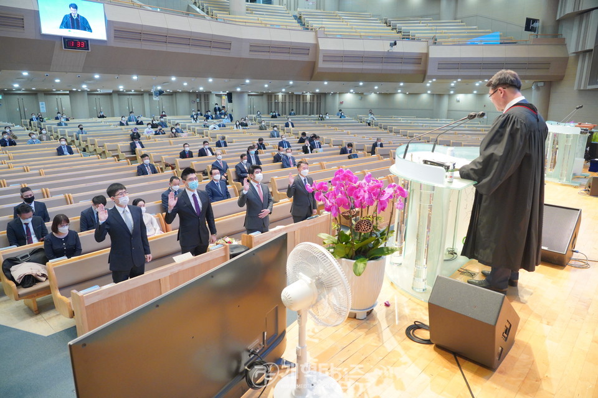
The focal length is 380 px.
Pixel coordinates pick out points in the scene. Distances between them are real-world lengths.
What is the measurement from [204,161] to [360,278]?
823 cm

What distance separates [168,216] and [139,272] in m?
0.71

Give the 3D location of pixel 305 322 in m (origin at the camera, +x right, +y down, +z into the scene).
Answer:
(0.03, 0.56, 1.73)

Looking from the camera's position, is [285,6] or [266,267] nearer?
[266,267]

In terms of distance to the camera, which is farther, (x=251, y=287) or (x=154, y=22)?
(x=154, y=22)

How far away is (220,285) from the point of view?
139cm

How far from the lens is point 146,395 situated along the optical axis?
1.15 meters

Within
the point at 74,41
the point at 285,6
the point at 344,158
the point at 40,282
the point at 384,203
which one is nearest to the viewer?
the point at 384,203

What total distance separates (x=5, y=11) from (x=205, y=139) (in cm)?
754

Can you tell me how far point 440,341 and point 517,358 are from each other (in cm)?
51

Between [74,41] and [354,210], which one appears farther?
[74,41]

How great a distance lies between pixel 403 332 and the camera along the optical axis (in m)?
2.83

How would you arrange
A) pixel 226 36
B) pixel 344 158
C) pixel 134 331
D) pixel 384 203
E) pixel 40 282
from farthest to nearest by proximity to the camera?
pixel 226 36 → pixel 344 158 → pixel 40 282 → pixel 384 203 → pixel 134 331

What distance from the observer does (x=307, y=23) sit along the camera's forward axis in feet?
73.1

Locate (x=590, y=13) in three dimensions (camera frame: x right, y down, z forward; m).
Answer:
(12.13, -7.70, 15.98)

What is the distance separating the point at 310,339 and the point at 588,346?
1922 mm

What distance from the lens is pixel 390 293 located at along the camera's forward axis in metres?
3.41

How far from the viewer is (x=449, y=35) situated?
841 inches

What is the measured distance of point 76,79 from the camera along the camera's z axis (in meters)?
18.0

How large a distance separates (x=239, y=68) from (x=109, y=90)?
11.6 meters

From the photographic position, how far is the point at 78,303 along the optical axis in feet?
9.14

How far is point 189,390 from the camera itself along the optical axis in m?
1.31

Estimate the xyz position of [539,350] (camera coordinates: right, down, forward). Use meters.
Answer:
(1.64, 1.04, 2.62)
